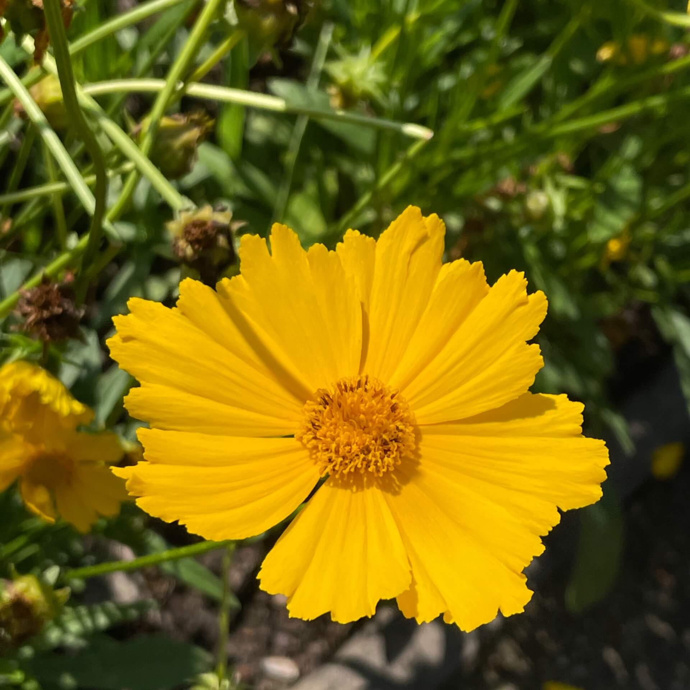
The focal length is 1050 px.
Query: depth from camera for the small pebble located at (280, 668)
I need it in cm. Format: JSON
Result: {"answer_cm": 21.4}
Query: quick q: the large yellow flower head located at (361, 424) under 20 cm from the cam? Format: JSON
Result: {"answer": true}
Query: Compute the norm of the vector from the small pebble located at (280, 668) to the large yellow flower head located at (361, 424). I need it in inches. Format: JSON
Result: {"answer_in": 4.0}
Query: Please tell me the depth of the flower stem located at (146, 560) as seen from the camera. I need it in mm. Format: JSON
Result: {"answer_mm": 127}
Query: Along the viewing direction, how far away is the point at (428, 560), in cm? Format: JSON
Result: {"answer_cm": 12.5}
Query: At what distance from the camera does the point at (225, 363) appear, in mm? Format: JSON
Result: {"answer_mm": 124}
